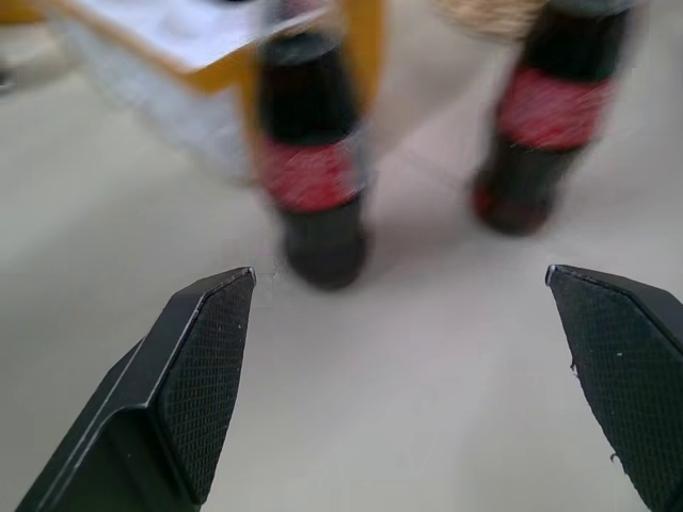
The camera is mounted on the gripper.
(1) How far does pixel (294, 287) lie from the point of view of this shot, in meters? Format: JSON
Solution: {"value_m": 0.273}
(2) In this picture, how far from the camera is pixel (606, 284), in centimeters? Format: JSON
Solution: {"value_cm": 8.1}
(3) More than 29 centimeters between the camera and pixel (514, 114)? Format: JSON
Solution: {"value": false}
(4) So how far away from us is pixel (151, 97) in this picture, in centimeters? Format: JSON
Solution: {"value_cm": 28.5}
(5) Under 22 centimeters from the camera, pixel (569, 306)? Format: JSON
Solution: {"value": true}
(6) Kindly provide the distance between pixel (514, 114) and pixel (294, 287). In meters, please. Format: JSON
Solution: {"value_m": 0.162}
